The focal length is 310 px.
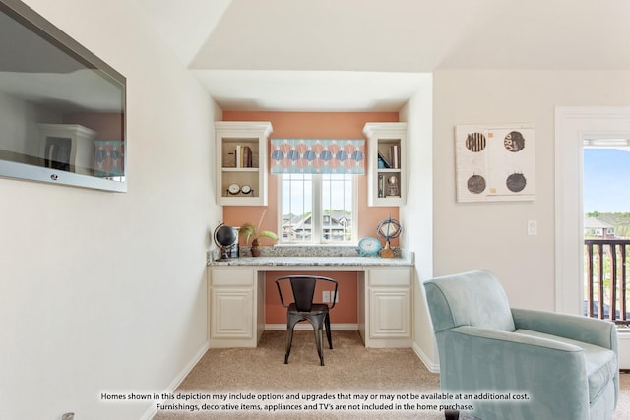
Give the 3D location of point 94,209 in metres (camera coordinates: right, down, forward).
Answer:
(-0.98, 0.00, 1.39)

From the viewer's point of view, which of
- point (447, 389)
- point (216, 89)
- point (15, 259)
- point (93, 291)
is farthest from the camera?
point (216, 89)

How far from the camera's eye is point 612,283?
2.71 m

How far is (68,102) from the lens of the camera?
1.16m

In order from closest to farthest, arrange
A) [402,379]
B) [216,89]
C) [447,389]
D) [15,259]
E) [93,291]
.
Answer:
[15,259], [93,291], [447,389], [402,379], [216,89]

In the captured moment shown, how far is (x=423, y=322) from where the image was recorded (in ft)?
8.76

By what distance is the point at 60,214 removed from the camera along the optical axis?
120 centimetres

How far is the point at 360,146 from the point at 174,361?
2.64 m

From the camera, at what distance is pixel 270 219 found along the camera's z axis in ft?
11.8

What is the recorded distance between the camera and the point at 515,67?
97.0 inches

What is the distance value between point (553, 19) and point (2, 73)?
305cm

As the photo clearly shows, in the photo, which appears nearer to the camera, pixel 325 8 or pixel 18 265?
pixel 18 265

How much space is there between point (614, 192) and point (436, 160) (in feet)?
5.19

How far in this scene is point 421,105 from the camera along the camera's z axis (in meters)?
2.74

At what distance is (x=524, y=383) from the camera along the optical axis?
1.51m

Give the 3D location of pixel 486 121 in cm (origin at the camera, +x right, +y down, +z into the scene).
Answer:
(136, -70, 247)

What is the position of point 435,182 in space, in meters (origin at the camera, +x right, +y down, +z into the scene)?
(0.95, -0.22, 2.46)

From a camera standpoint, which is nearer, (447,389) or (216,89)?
(447,389)

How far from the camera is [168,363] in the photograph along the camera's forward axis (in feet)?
6.98

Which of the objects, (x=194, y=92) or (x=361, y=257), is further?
(x=361, y=257)

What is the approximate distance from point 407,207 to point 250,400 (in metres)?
2.20

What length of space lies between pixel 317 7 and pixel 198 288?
2.36 meters

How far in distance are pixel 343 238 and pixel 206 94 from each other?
207 cm
